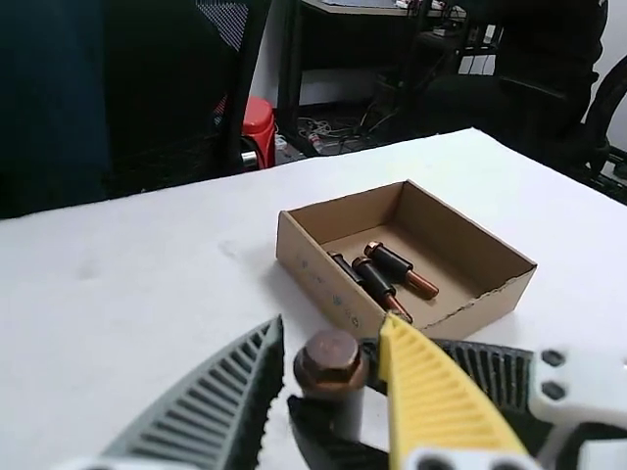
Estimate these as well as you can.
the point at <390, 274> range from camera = 15.2 inches
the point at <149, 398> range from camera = 11.0 inches
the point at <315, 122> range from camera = 100.9 inches
